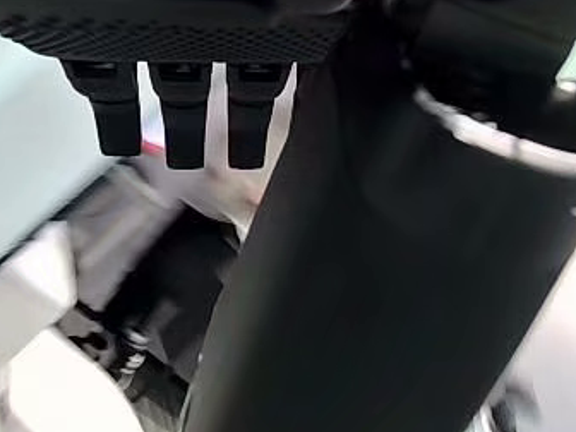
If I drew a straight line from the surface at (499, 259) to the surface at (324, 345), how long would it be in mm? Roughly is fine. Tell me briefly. Estimated: 23 mm.
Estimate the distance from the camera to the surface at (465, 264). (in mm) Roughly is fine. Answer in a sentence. That's 64 mm.
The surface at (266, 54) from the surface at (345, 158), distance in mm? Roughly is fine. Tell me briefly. Looks like 31 mm.
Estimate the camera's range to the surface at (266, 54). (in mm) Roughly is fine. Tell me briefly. Roughly 83 mm.
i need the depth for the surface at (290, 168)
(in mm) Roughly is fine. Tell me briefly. Close to 69 mm.
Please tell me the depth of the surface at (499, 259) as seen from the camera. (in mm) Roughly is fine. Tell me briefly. Looks like 64 mm.
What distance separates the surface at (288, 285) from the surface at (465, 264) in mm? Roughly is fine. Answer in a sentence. I get 21 mm.
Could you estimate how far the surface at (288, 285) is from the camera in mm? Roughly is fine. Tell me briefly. Maybe 68 mm.
